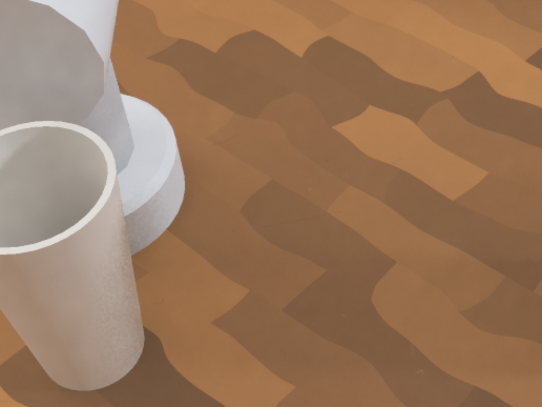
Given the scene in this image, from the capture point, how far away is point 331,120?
1.698 ft

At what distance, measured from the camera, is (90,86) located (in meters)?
0.384

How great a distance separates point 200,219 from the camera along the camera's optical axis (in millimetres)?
479

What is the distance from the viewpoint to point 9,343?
0.440 m

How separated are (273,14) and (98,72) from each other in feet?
0.742

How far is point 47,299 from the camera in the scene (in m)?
0.358

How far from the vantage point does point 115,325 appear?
1.287ft

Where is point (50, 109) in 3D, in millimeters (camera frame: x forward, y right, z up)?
(393, -90, 38)

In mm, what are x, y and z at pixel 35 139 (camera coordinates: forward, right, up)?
(378, -93, 25)

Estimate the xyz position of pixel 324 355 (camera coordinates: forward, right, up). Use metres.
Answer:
(0.420, 0.023, -0.067)

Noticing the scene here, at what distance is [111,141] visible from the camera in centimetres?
44.2

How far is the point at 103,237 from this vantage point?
35.2 cm

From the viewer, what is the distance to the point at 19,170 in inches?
15.20
